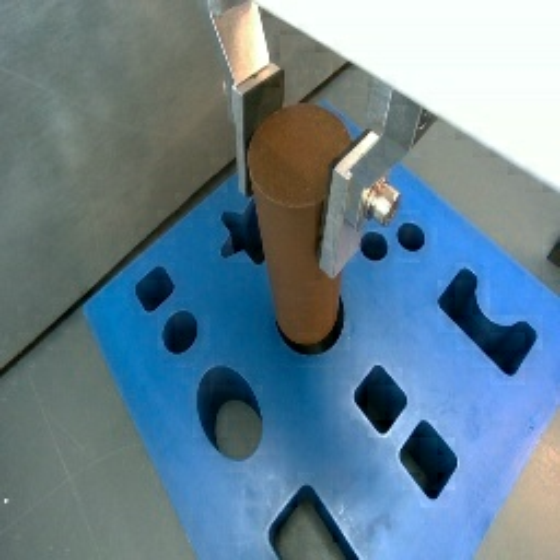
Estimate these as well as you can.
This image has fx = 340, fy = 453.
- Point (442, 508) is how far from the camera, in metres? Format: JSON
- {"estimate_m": 0.17}
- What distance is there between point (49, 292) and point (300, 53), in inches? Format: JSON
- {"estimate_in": 12}
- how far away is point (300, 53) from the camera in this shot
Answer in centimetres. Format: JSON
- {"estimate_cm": 37}
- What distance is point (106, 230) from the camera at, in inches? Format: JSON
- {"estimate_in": 11}
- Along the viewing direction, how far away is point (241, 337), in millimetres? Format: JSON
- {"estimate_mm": 215}
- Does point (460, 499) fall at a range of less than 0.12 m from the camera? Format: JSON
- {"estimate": false}
